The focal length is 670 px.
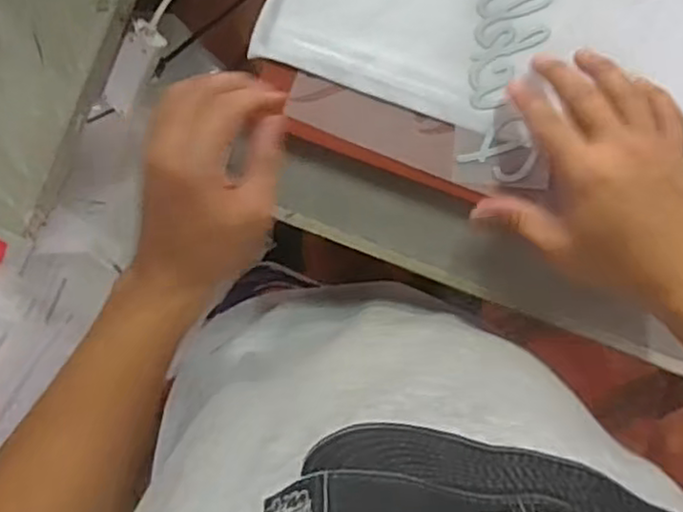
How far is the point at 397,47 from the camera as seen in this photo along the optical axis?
0.453 meters

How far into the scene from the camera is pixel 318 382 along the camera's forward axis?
1.244ft

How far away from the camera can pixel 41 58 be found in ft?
1.879

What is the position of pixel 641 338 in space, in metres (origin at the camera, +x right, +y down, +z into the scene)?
(0.199, 0.049, 0.489)

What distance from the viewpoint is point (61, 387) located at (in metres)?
0.373

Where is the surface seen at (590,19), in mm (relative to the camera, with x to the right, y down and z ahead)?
(173, -168, 463)

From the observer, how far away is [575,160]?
39.4cm

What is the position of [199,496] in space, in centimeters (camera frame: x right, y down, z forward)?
(-5.8, 9.2, 28.2)

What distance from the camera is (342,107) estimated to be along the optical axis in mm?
464

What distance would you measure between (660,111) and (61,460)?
398 millimetres

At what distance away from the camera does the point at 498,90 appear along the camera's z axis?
17.92 inches

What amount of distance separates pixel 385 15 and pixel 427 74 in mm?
51

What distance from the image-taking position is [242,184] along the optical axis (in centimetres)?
38.3

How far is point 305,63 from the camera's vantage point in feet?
1.474
